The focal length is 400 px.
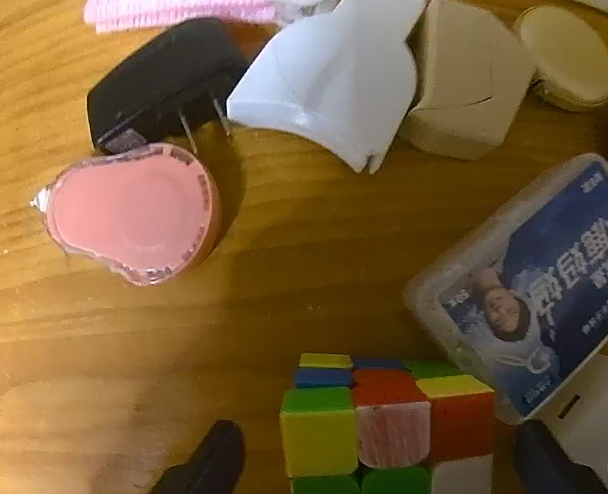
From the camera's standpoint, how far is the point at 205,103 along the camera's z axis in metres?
0.137

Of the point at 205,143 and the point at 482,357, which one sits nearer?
the point at 482,357

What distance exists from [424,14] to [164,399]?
18.1cm

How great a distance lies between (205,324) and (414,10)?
0.465 ft

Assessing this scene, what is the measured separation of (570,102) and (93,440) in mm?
255

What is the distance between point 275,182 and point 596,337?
5.16 inches

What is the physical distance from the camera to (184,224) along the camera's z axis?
0.133 metres

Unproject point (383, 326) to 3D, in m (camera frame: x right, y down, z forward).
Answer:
(0.030, 0.030, 0.145)

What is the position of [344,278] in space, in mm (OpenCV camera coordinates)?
(15, 12, 147)

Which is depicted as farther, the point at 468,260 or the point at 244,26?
the point at 244,26

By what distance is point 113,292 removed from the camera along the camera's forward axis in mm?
150

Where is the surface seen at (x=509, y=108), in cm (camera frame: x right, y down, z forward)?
(7.4, -5.6, 13.1)

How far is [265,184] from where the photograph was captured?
0.492 feet

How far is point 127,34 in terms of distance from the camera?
0.157 meters

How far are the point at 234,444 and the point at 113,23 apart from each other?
16.7 centimetres

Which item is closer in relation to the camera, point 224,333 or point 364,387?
point 364,387

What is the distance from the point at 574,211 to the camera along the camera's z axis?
115 mm

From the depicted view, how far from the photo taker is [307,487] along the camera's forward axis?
3.58 inches

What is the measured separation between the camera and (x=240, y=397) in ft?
0.478

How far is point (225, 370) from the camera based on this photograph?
0.146 meters

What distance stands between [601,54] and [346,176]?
0.137m
